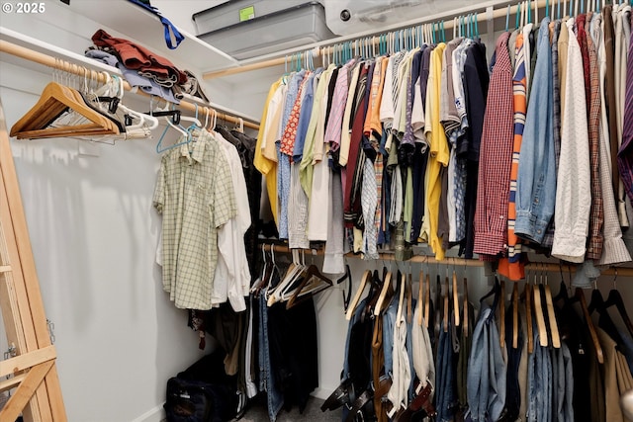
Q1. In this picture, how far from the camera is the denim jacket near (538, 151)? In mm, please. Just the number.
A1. 1202

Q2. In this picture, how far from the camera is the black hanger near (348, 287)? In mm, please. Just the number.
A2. 2189

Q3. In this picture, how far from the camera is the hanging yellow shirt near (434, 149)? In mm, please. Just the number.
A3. 1382

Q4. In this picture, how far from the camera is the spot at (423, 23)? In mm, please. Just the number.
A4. 1643

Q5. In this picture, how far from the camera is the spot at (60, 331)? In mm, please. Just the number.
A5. 1582

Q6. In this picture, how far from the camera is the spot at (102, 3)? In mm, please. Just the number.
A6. 1580

